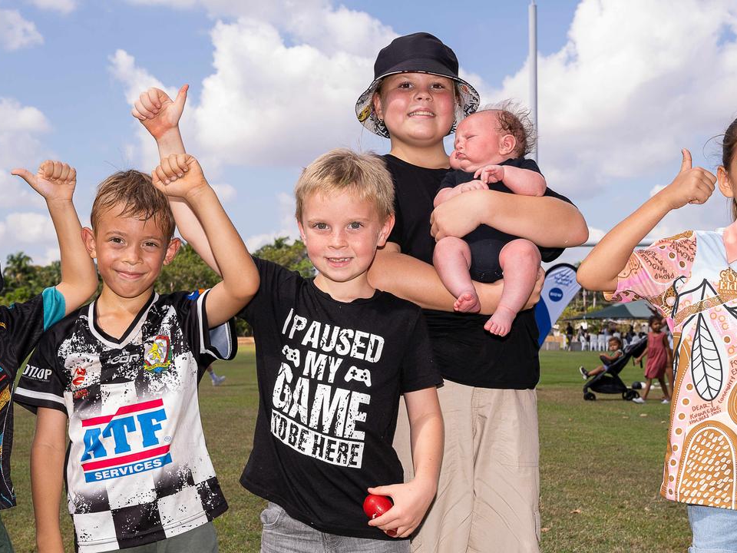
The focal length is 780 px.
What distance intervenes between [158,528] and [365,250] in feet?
4.11

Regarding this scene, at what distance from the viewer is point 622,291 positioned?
331 cm

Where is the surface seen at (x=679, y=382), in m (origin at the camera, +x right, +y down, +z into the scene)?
(1.24, 0.43, 3.23)

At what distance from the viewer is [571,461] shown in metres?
9.44

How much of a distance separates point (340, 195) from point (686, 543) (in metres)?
4.75

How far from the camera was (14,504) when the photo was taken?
10.1 feet

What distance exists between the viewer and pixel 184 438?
2.90m

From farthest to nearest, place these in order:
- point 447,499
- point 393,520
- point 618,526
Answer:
1. point 618,526
2. point 447,499
3. point 393,520

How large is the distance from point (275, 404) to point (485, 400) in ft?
2.72

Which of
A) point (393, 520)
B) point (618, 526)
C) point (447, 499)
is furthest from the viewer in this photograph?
point (618, 526)

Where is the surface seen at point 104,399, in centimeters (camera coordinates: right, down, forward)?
(-98, 45, 284)

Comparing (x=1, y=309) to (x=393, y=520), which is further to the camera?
(x=1, y=309)

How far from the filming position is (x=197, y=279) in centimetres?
7084

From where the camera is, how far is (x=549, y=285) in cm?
443

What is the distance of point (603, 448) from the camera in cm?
1049

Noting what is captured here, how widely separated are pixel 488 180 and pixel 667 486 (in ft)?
4.62

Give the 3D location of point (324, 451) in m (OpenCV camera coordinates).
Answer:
(-0.15, 0.61, 2.73)

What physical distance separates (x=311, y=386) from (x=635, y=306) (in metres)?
53.7

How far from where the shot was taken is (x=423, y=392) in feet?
9.31

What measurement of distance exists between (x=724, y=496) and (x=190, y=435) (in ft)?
6.71

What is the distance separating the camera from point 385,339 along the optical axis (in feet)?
9.19
